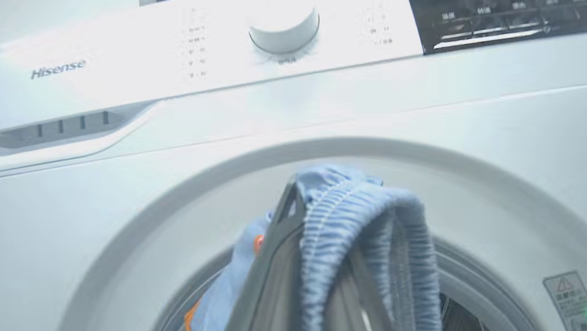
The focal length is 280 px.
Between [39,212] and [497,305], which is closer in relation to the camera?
[497,305]

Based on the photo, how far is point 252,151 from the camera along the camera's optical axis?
0.231 m

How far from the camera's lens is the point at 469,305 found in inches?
7.65

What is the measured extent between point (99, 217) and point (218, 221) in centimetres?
10.3

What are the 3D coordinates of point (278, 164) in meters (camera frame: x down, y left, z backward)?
(-0.001, 0.013, -0.236)

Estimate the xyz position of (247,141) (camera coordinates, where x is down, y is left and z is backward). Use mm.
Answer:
(-19, 37, -229)

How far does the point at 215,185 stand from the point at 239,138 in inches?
1.88

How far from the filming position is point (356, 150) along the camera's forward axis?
219 millimetres

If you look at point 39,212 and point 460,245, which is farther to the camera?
point 39,212

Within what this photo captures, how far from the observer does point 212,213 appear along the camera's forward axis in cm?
24.6

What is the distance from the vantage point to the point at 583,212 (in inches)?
6.84

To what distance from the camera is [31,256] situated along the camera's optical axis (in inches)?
10.34

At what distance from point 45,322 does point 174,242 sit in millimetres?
142

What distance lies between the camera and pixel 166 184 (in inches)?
9.38

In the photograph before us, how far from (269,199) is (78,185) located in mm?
173

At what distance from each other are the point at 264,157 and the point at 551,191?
0.219m

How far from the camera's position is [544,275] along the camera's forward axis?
0.185m

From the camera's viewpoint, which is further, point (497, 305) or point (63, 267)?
point (63, 267)

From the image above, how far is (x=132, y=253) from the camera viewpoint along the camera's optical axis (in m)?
0.257

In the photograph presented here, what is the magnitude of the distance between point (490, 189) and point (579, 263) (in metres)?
0.087

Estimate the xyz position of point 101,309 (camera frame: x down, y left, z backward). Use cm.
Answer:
(13.4, 17.9, -26.4)
